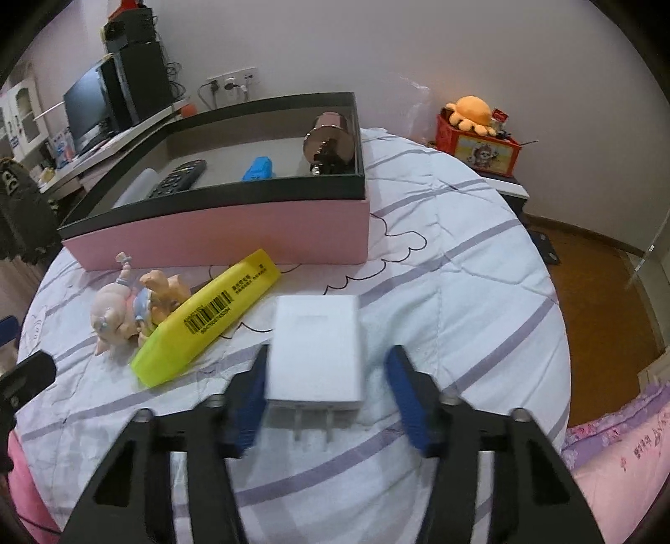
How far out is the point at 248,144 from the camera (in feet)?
0.927

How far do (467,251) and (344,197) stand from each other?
0.093 metres

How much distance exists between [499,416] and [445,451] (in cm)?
2.8

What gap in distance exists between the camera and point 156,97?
26.54 inches

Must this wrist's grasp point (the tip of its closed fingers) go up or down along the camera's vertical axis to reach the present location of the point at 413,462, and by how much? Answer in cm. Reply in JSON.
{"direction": "down", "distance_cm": 3.6}

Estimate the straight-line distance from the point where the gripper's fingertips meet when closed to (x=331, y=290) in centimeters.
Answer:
3.7

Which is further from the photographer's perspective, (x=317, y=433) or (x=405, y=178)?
(x=405, y=178)

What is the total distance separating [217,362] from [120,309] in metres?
0.070

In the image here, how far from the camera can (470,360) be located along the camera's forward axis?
110mm

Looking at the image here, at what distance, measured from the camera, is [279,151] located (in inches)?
10.20

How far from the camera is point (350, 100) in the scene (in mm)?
255

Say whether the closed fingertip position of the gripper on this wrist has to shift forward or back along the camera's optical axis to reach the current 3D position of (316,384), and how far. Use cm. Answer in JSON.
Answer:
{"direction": "back", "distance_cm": 3.5}

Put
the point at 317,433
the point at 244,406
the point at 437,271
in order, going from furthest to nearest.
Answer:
the point at 437,271 → the point at 317,433 → the point at 244,406

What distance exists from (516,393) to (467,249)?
99 mm

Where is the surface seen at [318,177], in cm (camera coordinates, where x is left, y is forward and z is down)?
(0.6, 11.5, -5.2)

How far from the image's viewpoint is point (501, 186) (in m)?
0.766

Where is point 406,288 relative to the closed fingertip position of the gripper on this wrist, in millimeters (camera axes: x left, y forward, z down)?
(-41, 11, -35)

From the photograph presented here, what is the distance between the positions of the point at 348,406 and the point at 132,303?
0.447 ft

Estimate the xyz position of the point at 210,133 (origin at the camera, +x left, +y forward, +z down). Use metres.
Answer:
(0.165, 0.283, -0.211)

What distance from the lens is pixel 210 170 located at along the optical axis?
248 millimetres

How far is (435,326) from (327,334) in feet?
0.189

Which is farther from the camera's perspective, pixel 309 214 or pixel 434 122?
pixel 434 122

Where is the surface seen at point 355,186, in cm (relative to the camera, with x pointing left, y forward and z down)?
(-1.2, 11.8, -4.8)

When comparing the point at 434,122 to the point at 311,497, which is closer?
the point at 311,497

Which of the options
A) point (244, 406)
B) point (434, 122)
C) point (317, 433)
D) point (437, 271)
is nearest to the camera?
point (244, 406)

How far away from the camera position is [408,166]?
22.3 cm

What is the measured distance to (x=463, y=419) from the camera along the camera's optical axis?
65mm
